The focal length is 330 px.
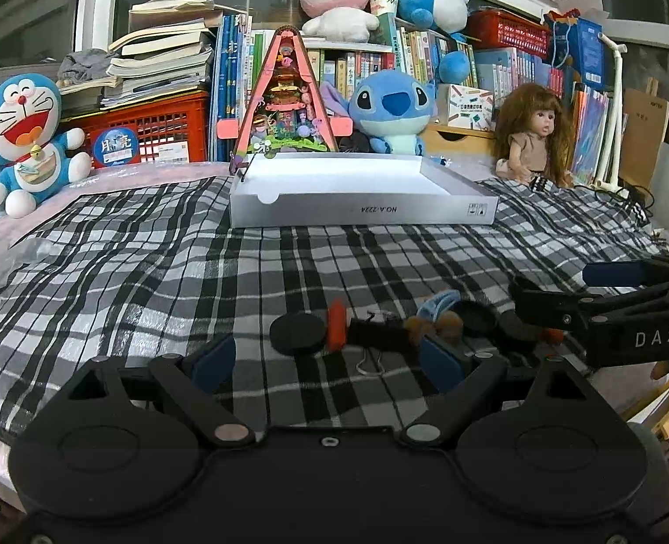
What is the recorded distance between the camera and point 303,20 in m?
0.683

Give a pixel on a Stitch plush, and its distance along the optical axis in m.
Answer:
(393, 109), 0.481 m

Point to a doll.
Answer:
(533, 135)

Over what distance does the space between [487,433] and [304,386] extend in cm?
11.6

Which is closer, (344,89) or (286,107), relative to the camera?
(286,107)

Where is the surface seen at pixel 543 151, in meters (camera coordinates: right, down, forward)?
(0.453, -0.254, 0.564)

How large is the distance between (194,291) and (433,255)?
0.202 meters

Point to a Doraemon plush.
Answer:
(25,135)

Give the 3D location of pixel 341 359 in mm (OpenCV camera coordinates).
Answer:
(4, 49, 177)

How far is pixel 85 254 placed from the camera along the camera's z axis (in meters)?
0.251

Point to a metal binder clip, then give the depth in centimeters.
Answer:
(371,363), 17.6 centimeters

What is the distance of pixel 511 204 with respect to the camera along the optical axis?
40.1 cm

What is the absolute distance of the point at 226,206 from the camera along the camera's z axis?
358 millimetres

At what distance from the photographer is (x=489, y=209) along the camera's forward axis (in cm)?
34.9

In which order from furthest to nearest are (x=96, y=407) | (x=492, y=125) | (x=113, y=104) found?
(x=492, y=125), (x=113, y=104), (x=96, y=407)

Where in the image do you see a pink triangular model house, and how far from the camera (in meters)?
(286,100), 0.469 meters

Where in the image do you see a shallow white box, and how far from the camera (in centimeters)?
[362, 201], 31.7 centimeters

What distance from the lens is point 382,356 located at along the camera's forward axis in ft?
0.594

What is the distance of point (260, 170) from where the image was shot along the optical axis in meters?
0.484

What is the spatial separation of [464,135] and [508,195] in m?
0.281

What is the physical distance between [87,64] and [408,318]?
0.742 m

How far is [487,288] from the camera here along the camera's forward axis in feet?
0.789

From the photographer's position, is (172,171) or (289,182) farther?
(172,171)
